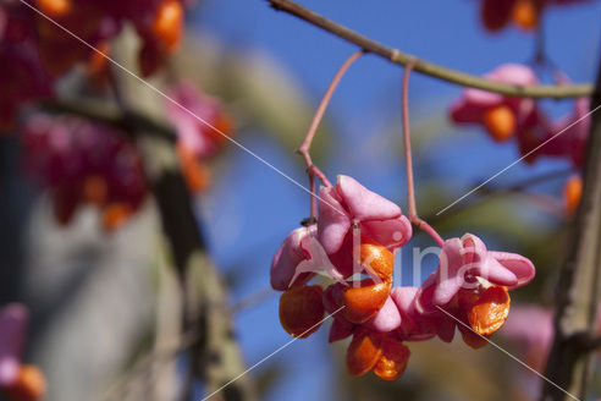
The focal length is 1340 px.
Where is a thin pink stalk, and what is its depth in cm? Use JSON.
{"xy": [409, 159], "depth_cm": 16.4}
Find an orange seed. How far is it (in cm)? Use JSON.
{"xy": [301, 311], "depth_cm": 16.3}
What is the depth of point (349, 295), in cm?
16.0
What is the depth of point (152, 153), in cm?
22.3
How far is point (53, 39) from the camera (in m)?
0.223
